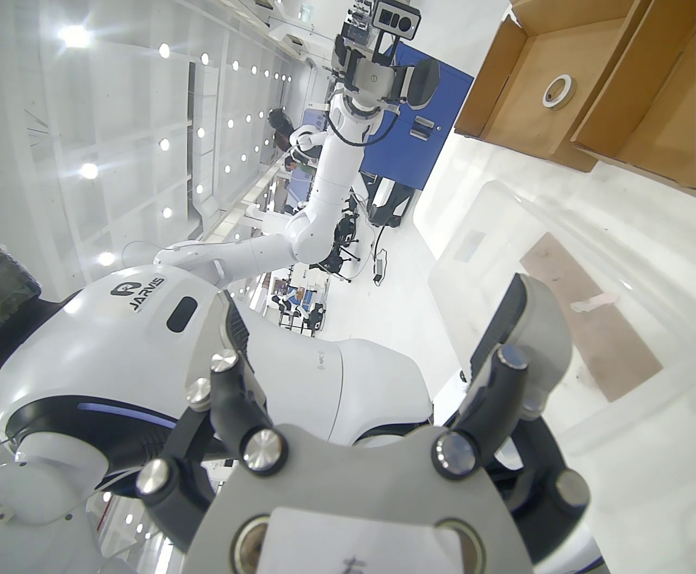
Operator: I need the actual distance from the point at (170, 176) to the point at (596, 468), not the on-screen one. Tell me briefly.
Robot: 5523 millimeters
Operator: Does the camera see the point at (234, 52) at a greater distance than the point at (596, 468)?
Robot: yes
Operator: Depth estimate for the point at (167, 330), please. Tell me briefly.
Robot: Somewhere near 329 millimeters.
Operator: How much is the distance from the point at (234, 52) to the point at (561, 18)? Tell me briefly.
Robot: Roughly 6333 millimeters in a straight line.
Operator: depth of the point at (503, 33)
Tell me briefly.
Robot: 473 millimeters from the camera.
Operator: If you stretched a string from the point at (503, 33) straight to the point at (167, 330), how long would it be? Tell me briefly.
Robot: Best guess: 771 millimeters.
